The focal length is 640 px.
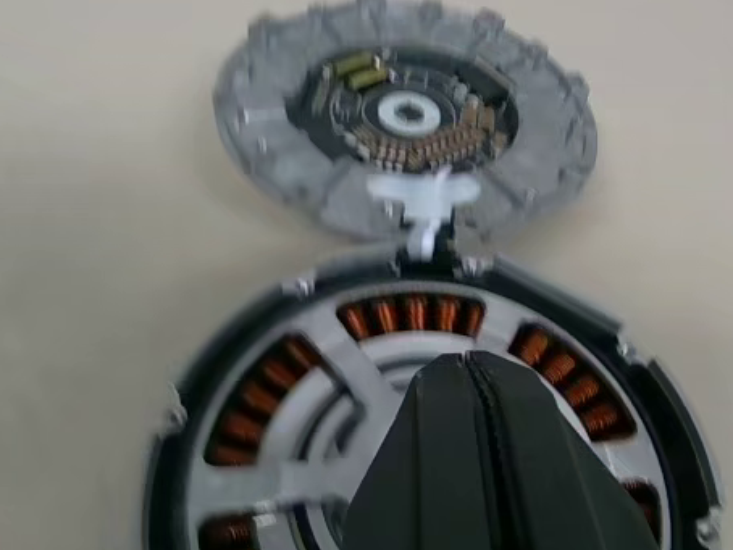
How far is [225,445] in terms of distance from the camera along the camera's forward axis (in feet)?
0.363

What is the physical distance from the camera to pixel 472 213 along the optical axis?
139 mm

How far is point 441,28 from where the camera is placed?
0.182 m

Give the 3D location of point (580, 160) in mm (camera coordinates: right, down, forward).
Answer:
(53, -28, 155)

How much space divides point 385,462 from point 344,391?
44 mm

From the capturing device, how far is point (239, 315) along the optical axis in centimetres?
12.1

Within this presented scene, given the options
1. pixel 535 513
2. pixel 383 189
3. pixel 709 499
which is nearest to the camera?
pixel 535 513

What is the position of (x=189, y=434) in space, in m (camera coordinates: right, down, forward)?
(-0.030, 0.028, 0.109)

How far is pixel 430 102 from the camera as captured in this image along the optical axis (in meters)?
0.165

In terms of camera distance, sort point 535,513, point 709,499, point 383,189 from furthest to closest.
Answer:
1. point 383,189
2. point 709,499
3. point 535,513

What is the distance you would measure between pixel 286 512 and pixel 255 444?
13 millimetres

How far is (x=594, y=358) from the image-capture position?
0.121 meters

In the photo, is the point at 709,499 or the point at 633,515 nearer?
the point at 633,515

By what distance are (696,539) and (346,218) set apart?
8.8cm

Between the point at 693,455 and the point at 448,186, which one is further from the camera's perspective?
the point at 448,186

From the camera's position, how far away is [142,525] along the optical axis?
0.100 m

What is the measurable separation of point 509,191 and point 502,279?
0.083 ft

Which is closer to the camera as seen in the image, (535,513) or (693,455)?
(535,513)

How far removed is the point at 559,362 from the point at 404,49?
0.098m

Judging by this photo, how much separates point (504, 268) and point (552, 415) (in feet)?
0.200

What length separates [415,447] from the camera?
72 millimetres

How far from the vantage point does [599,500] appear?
0.063 meters

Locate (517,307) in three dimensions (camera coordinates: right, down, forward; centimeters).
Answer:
(3.0, 0.7, 12.7)
